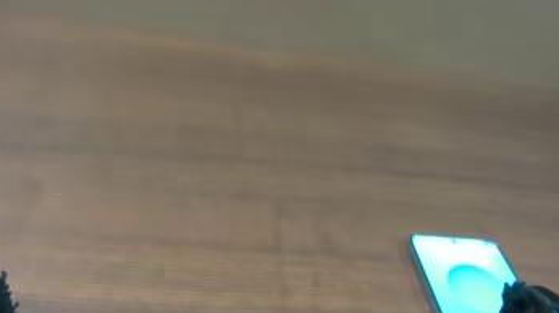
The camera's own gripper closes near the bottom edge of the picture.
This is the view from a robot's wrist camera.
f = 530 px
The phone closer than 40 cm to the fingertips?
Yes.

